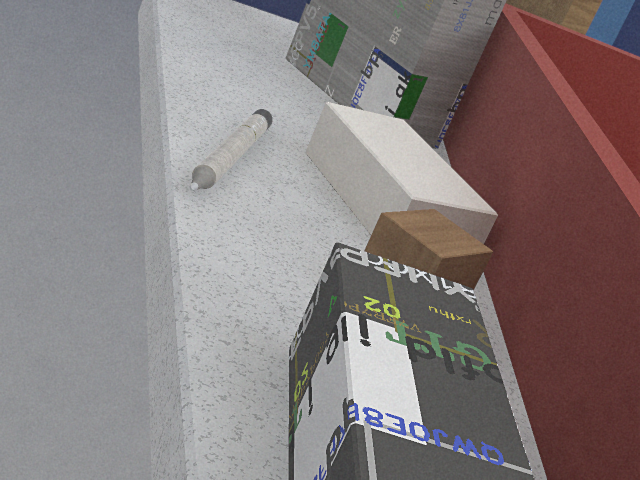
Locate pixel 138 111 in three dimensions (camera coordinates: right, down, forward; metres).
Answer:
(-0.408, -0.289, 2.457)

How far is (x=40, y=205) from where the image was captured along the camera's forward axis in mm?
1890

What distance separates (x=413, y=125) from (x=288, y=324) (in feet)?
0.756

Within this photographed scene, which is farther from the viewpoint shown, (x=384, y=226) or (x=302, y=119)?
(x=302, y=119)

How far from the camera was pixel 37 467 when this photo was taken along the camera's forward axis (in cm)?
130.7

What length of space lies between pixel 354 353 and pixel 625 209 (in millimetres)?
118

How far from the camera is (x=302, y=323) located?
32.2cm

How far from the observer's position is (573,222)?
369 mm

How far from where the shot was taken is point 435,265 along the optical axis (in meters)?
0.354

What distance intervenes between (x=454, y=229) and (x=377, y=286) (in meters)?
0.089

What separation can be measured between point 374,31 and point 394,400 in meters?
0.338

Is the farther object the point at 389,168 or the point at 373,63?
the point at 373,63

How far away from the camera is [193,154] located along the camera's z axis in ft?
1.437

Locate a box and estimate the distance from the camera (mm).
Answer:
(391, 170), 429 mm

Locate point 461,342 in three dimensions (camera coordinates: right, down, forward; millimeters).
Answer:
(37, 27, 286)

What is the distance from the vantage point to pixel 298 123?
20.55 inches

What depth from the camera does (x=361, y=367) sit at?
0.255 meters

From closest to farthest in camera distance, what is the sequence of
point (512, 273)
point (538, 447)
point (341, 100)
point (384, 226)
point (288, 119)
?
point (538, 447) < point (384, 226) < point (512, 273) < point (288, 119) < point (341, 100)
